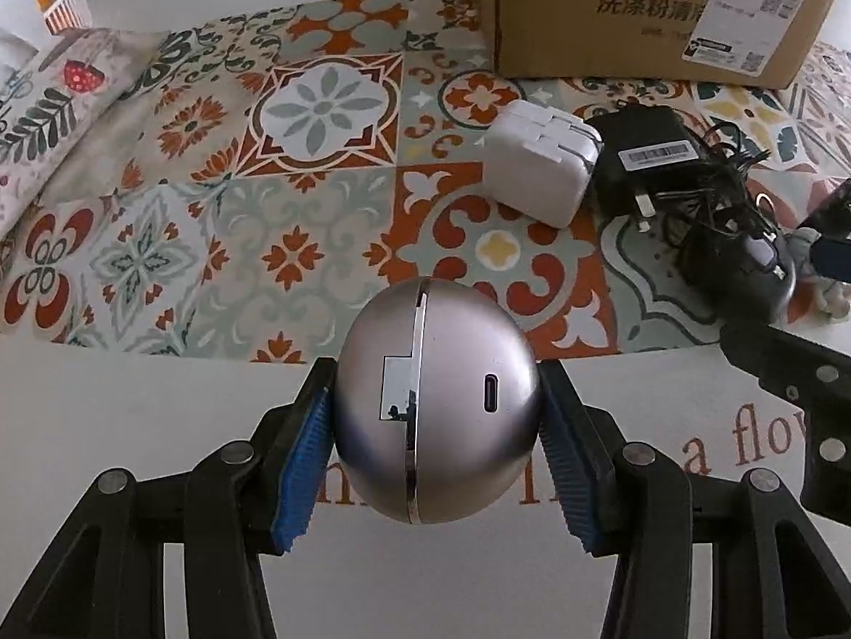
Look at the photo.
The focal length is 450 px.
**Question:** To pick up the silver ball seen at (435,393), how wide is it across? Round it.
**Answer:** approx. 5 centimeters

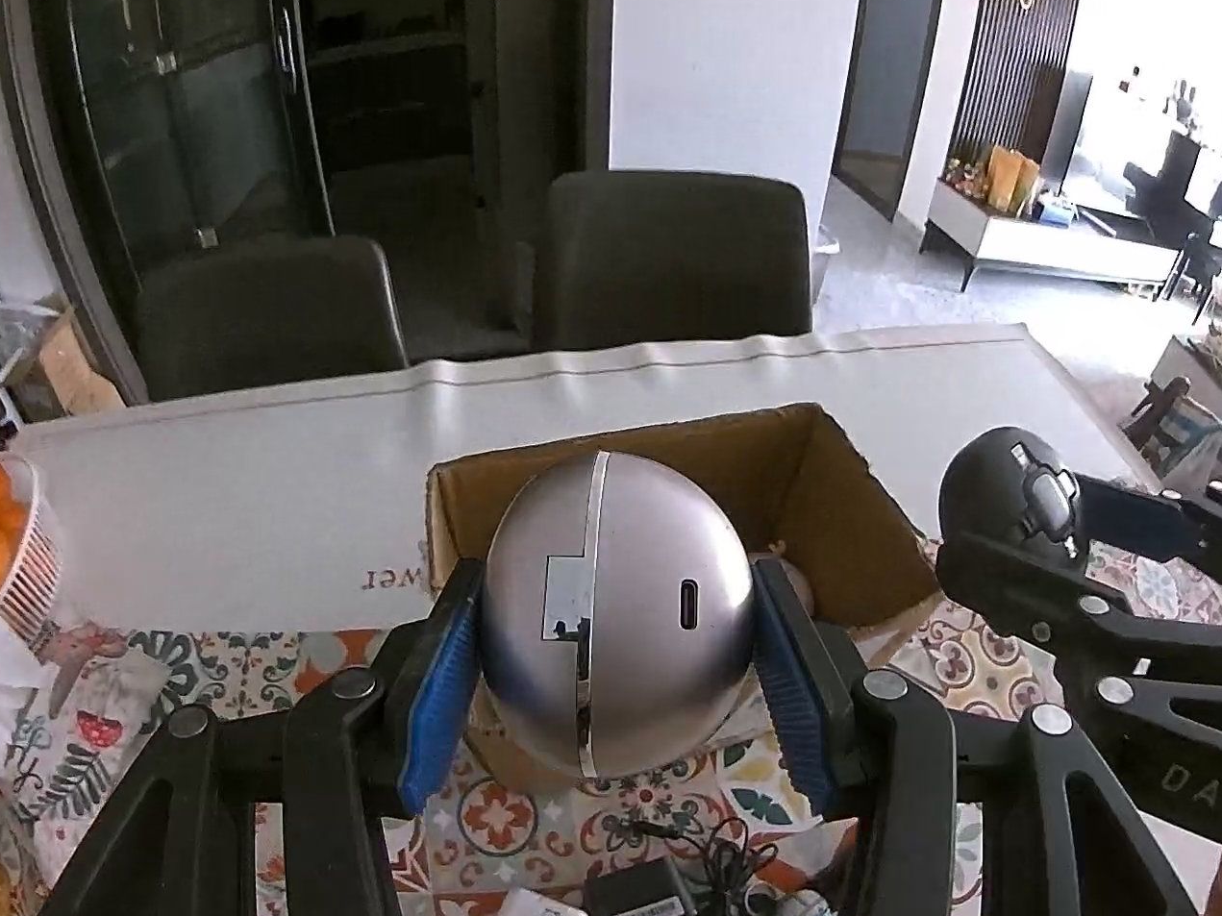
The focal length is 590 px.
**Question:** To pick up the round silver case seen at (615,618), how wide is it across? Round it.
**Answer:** approx. 5 centimeters

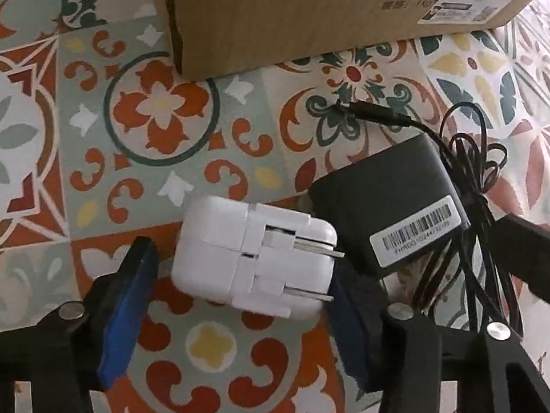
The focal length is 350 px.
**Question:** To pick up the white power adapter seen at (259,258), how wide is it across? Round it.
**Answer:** approx. 3 centimeters

